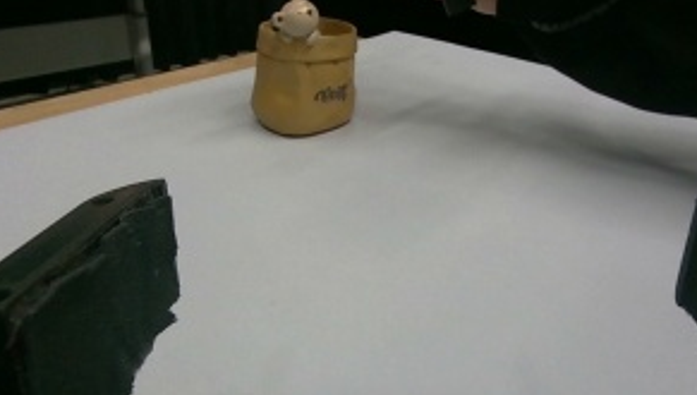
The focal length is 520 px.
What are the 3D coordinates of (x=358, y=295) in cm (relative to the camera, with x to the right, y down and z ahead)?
(0.5, 4.8, 25.5)

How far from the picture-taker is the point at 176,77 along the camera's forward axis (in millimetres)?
582

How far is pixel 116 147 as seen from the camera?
384 millimetres

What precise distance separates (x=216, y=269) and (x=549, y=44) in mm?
288

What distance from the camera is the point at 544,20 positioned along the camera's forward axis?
0.369 metres

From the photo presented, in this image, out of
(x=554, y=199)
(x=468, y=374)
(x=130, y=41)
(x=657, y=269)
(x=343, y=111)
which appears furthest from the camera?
(x=130, y=41)

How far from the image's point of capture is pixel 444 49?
0.685m

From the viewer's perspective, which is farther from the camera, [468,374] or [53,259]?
[468,374]

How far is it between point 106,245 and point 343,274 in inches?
7.91

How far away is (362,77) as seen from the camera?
1.828 feet

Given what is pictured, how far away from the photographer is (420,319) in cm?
24.2

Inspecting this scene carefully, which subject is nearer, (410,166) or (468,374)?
(468,374)

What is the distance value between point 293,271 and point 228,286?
33 mm

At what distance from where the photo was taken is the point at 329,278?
0.870ft

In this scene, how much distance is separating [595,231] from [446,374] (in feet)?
0.521

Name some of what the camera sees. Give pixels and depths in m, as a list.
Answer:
- pot (305, 77): 0.392 m

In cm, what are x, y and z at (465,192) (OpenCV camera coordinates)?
(8.0, -0.3, 34.8)

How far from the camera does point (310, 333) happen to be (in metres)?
0.232
